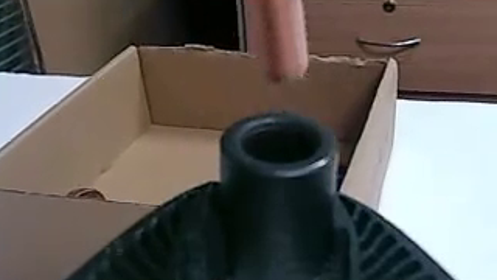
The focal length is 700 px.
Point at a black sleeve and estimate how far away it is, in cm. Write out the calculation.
Pixel: (278, 221)
Edges: (225, 228), (337, 225)
Apparent size = √((337 - 225)² + (228 - 225)²) = 112 px
Actual size ≈ 2.1 cm
Depth = focal length · actual size / apparent size = 700 · 2.1 / 112 = 13.1 cm
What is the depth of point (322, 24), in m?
1.264
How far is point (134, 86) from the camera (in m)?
0.408
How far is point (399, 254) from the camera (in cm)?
11.6
